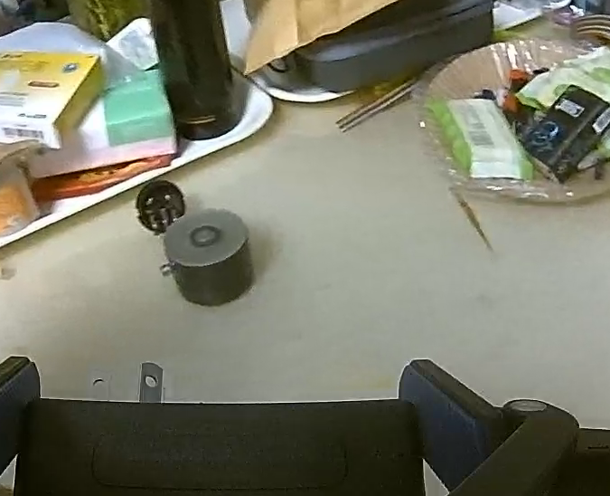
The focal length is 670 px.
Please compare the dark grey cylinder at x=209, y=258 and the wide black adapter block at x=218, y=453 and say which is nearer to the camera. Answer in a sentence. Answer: Weighing the dark grey cylinder at x=209, y=258 against the wide black adapter block at x=218, y=453 for camera distance, the nearer is the wide black adapter block.
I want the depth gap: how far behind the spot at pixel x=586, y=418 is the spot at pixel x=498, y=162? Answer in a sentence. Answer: The spot at pixel x=498, y=162 is farther from the camera than the spot at pixel x=586, y=418 by 14.0 centimetres.
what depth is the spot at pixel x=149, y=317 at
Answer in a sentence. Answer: Seen from the camera, the spot at pixel x=149, y=317 lies at a depth of 46.1 centimetres.
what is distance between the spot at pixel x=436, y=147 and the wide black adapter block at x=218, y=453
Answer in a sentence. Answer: A string stretched from the spot at pixel x=436, y=147 to the wide black adapter block at x=218, y=453 would measure 46.4 centimetres.
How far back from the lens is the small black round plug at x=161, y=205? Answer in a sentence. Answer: The estimated depth of the small black round plug at x=161, y=205 from the camera is 51.5 centimetres.
